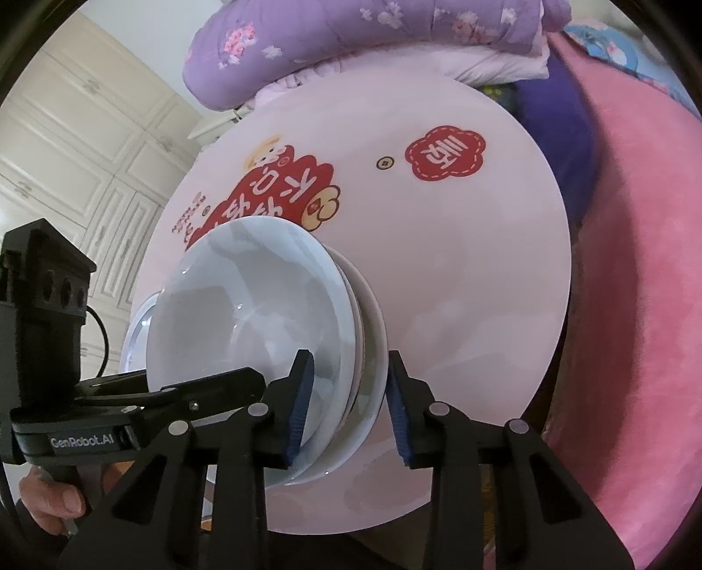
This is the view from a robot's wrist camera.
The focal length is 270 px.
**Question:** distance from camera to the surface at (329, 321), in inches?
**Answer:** The range from the camera to the surface at (329, 321) is 5.4 inches.

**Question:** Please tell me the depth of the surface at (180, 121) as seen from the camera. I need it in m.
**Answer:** The distance between the lens and the surface at (180, 121) is 1.460 meters.

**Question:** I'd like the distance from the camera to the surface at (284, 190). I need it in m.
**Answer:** Along the camera's viewing axis, the surface at (284, 190) is 0.272 meters out.

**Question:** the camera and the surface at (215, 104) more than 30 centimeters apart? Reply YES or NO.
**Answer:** YES

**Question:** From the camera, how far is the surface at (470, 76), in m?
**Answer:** The surface at (470, 76) appears at a camera distance of 0.406 meters.

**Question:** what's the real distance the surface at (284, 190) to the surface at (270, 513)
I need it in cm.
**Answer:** Measured in 3D, the distance from the surface at (284, 190) to the surface at (270, 513) is 31.1 centimeters.

